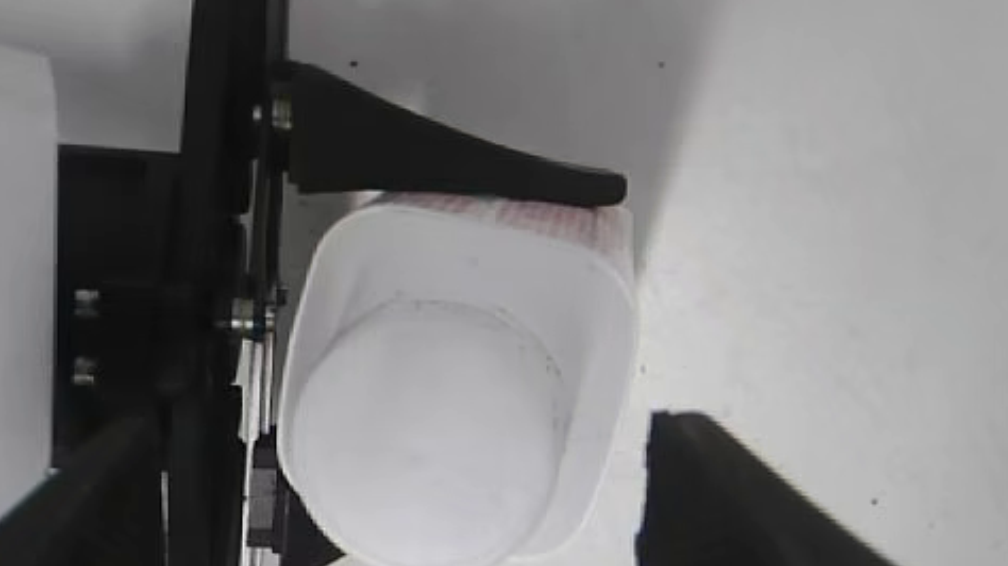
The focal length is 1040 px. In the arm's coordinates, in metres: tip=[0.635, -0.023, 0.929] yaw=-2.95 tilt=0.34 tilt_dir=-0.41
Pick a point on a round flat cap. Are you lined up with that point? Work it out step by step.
Round flat cap: at (432, 411)
Spot straight below the gripper: (453, 414)
Error right in the picture ≈ -0.003 m
Error up in the picture ≈ 0.001 m
Picture right, in the arm's axes = (cos(yaw), sin(yaw)) = (cos(-2.95), sin(-2.95)) = (-0.982, -0.190)
Picture up, in the arm's axes = (-sin(yaw), cos(yaw)) = (0.190, -0.982)
Move = error right × picture right + error up × picture up = -0.003 × (-0.982, -0.190) + 0.001 × (0.190, -0.982) = (0.003, 0.000) m
Goal = tip + move = (0.635, -0.023) + (0.003, 0.000) = (0.638, -0.023) m
Distance to move = √(0.003² + 0.000²) = 0.003 m
Lined up (within 0.02 m)? 0.003 < 0.02, so yes
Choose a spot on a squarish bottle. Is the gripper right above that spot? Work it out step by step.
Squarish bottle: at (570, 284)
Spot straight below the gripper: (453, 414)
Error right in the picture ≈ 0.013 m
Error up in the picture ≈ 0.013 m
Picture right, in the arm's axes = (cos(yaw), sin(yaw)) = (cos(-2.95), sin(-2.95)) = (-0.982, -0.190)
Picture up, in the arm's axes = (-sin(yaw), cos(yaw)) = (0.190, -0.982)
Move = error right × picture right + error up × picture up = 0.013 × (-0.982, -0.190) + 0.013 × (0.190, -0.982) = (-0.010, -0.015) m
Goal = tip + move = (0.635, -0.023) + (-0.010, -0.015) = (0.625, -0.038) m
Distance to move = √((-0.010)² + (-0.015)²) = 0.018 m
Lined up (within 0.02 m)? 0.018 < 0.02, so yes
